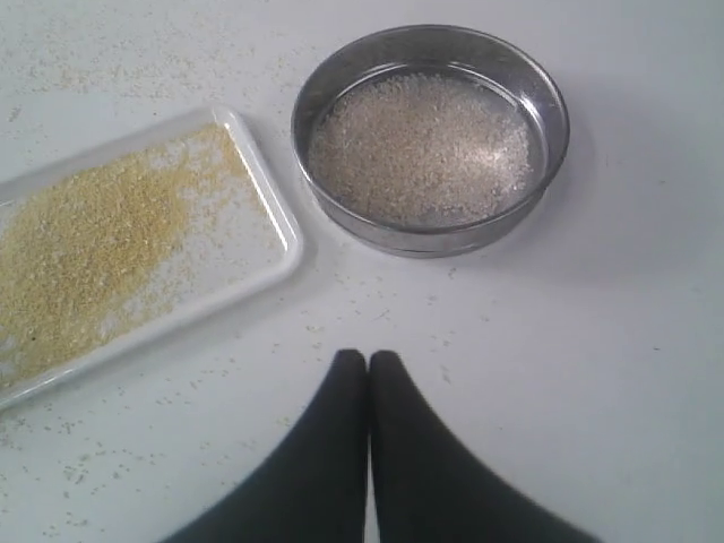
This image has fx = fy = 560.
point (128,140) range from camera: 470mm
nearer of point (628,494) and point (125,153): Point (628,494)
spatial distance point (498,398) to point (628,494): 89mm
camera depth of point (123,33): 553mm
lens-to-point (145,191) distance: 450mm
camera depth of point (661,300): 394mm
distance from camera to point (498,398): 363mm
